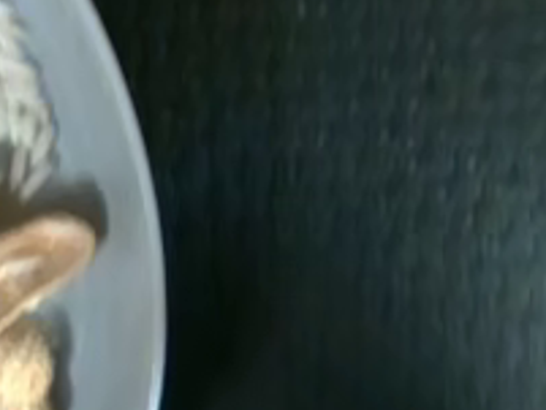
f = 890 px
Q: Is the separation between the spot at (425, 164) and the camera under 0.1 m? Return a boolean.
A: false
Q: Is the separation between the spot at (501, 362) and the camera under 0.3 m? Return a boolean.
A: true
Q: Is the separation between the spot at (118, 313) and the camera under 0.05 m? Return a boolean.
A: false
